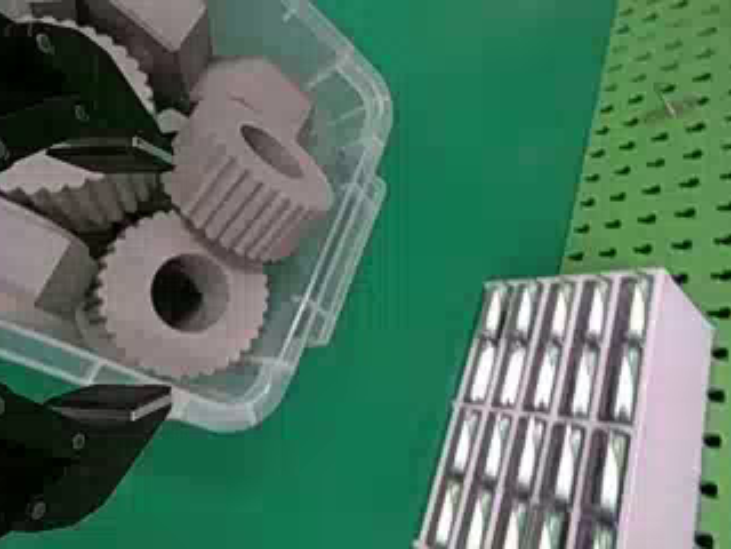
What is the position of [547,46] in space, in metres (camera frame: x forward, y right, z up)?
(0.798, 0.299, 0.374)

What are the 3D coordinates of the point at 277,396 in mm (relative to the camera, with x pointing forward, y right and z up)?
(305, -54, -75)

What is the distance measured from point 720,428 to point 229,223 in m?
0.539

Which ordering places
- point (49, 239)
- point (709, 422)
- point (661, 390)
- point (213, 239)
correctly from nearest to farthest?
point (49, 239), point (213, 239), point (661, 390), point (709, 422)

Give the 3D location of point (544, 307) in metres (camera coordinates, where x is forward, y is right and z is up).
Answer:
(0.559, 0.206, -0.038)

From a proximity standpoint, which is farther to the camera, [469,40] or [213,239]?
[469,40]

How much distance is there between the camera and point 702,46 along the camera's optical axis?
30.10 inches

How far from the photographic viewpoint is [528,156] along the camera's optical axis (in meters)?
0.738

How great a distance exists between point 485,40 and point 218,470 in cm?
64.8

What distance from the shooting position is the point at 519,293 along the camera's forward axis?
23.14 inches

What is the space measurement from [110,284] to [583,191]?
2.434 feet

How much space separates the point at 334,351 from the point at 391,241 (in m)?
0.144

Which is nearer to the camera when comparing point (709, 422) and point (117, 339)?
point (117, 339)

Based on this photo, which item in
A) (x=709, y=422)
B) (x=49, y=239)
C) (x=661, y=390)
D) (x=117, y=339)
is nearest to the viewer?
(x=49, y=239)

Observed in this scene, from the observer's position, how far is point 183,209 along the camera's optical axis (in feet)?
0.980

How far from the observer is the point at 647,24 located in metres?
0.880

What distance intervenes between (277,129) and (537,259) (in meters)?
0.497

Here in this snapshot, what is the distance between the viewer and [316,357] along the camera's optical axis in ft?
1.601

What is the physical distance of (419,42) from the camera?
620 mm

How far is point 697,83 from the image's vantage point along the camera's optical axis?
736 mm

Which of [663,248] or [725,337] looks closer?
[725,337]

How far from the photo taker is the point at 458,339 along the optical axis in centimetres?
61.3

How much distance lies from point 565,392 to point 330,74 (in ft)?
1.234
